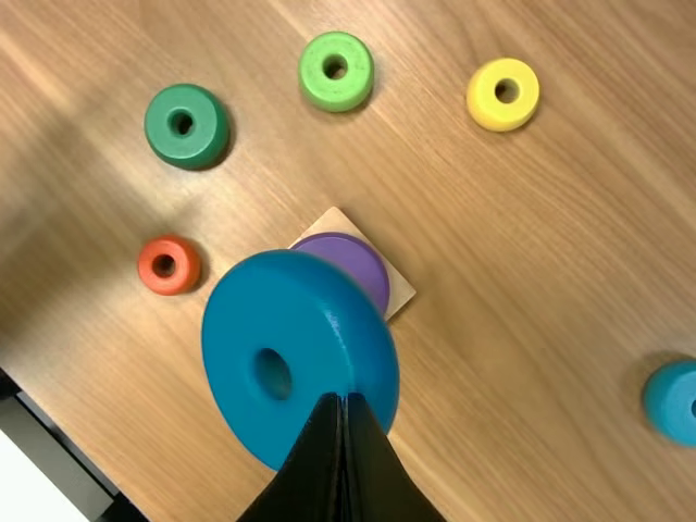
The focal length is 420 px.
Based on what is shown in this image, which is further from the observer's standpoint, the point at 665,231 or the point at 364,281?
the point at 665,231

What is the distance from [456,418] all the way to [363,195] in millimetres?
181

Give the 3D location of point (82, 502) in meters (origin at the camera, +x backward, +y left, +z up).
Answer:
(-0.334, 0.208, -0.193)

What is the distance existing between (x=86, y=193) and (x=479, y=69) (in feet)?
0.982

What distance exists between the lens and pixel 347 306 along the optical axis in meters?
0.105

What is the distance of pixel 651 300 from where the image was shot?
0.309 meters

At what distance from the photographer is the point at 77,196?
1.030 feet

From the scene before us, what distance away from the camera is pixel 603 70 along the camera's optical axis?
0.300 m

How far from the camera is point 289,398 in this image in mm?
117

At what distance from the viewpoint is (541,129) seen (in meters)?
0.304

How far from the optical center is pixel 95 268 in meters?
0.316

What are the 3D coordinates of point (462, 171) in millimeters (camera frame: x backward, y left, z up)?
(-307, -88, 67)

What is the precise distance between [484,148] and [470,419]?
202 millimetres

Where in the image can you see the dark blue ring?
[250, 326]

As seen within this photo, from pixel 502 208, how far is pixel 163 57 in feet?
0.894

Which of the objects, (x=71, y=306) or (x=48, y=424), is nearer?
(x=71, y=306)

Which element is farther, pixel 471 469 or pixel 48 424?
pixel 48 424

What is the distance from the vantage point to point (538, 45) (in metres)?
0.300
